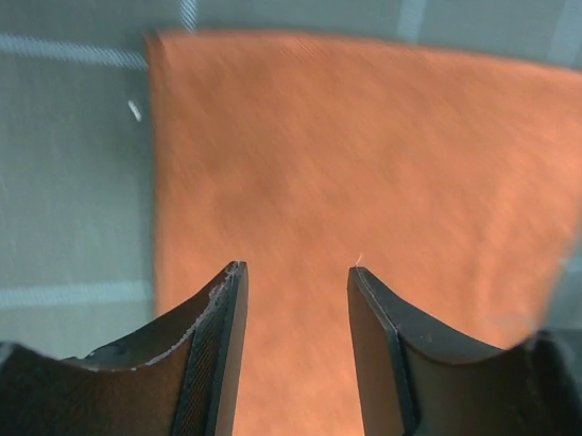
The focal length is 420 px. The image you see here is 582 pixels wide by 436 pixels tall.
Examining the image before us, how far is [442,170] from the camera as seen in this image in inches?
9.29

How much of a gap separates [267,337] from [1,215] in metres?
0.146

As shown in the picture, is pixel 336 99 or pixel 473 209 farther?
pixel 473 209

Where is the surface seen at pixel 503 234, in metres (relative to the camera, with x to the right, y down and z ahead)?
(0.148, 0.012, 0.282)

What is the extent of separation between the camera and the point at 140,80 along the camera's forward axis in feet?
0.575

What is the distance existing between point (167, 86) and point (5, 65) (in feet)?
0.188

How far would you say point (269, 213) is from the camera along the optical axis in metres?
0.209

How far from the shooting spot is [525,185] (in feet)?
0.874

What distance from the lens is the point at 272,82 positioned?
18.5 centimetres

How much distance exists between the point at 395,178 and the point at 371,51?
6.8 centimetres

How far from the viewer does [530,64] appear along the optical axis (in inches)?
9.24

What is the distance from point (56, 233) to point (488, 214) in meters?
0.246

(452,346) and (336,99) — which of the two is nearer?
(452,346)

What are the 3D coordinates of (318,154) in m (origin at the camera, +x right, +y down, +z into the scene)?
(0.014, -0.031, 0.207)

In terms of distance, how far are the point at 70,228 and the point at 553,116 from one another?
10.76 inches

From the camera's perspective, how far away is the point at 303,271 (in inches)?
8.94

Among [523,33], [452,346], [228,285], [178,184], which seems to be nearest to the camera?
[452,346]

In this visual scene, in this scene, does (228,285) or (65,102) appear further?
(65,102)

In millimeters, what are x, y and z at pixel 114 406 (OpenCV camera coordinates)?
(-21, 23, 50)

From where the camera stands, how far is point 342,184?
0.713 ft

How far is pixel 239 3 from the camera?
0.579ft

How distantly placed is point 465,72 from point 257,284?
0.156 m

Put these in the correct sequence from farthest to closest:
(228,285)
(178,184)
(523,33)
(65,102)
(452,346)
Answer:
(523,33) → (178,184) → (65,102) → (228,285) → (452,346)
